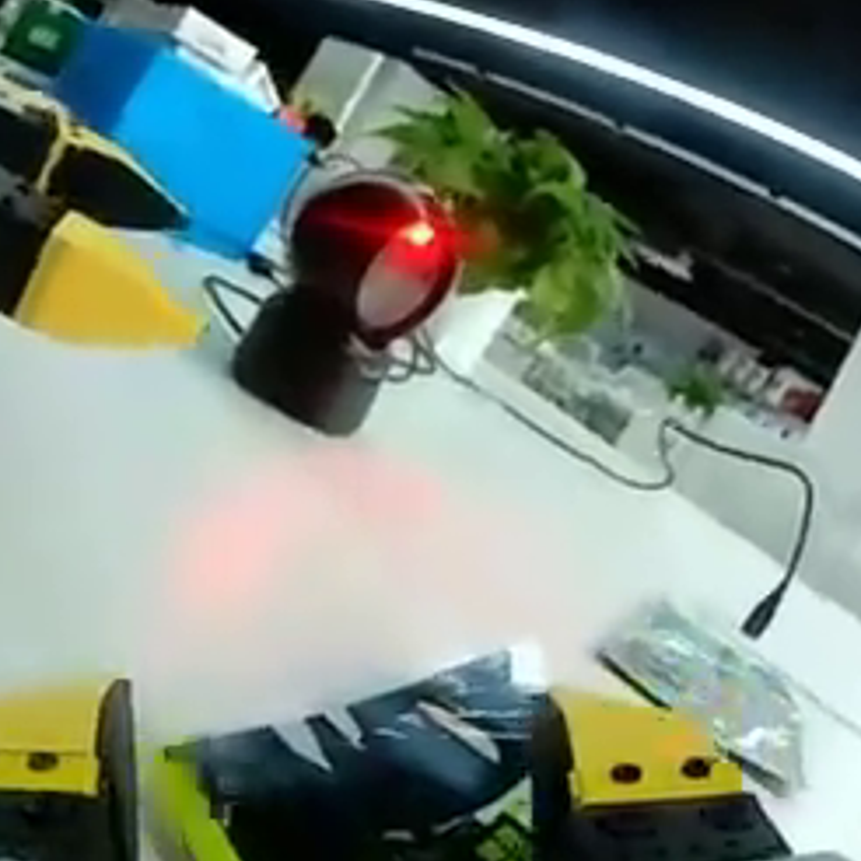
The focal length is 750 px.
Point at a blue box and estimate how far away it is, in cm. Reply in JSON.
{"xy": [131, 85], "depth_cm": 58.8}
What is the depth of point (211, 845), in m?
0.103
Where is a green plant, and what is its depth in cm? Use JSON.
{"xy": [544, 243], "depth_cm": 84.0}
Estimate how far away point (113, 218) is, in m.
0.249
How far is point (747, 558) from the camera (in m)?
0.759
